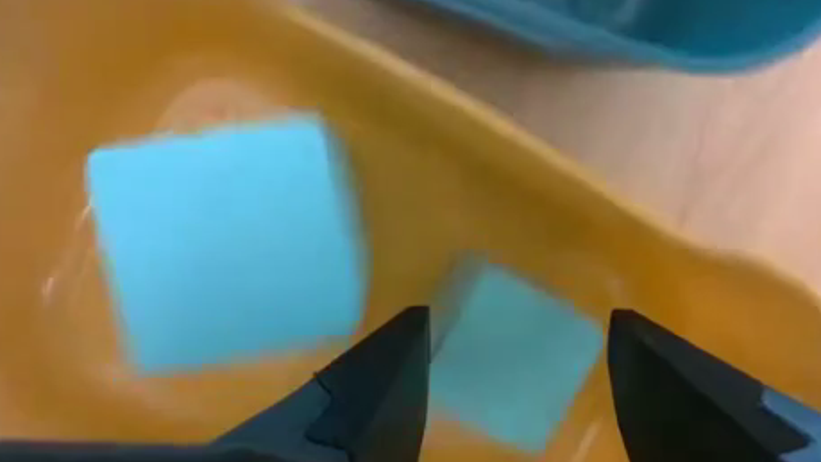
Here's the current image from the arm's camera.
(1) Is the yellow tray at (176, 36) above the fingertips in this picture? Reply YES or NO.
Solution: YES
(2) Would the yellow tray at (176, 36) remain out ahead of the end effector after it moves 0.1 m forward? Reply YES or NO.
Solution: NO
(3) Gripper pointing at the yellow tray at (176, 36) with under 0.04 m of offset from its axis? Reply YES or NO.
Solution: NO
